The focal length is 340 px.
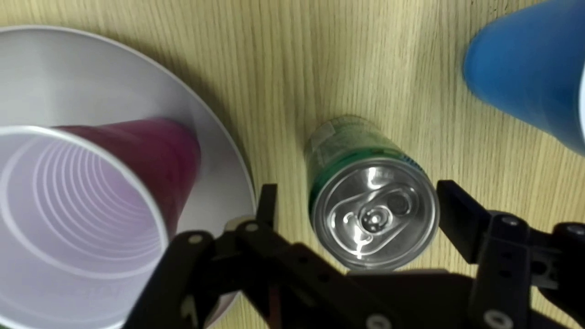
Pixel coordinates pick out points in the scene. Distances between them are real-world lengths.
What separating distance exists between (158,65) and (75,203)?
99 millimetres

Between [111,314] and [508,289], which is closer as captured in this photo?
[508,289]

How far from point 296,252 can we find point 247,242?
0.068 ft

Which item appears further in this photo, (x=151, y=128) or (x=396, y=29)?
(x=396, y=29)

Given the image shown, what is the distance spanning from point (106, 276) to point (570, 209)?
307 mm

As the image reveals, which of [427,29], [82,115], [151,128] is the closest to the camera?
[151,128]

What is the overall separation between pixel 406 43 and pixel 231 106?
12.3 centimetres

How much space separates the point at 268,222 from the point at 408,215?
0.062 m

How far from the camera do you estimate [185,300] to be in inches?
3.42

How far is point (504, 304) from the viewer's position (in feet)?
0.249

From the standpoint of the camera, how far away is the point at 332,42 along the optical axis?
0.217m

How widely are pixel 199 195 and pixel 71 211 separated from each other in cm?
8.4

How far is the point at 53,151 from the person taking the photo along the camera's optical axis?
0.162 m

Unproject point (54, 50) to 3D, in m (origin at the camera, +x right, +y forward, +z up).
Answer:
(-0.158, 0.221, 0.075)

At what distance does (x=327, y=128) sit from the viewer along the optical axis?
210mm

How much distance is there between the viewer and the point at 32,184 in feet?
0.522

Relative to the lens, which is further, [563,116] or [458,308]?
[563,116]

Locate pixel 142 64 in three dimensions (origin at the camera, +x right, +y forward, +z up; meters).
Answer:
(-0.101, 0.221, 0.066)

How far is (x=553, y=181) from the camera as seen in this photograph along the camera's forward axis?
0.793 ft

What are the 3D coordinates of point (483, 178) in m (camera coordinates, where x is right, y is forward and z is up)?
(0.137, 0.243, -0.010)

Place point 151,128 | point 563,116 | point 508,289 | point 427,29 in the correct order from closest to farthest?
point 508,289 < point 563,116 < point 151,128 < point 427,29

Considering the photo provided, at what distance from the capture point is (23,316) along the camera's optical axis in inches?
5.47

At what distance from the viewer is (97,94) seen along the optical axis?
0.751 ft
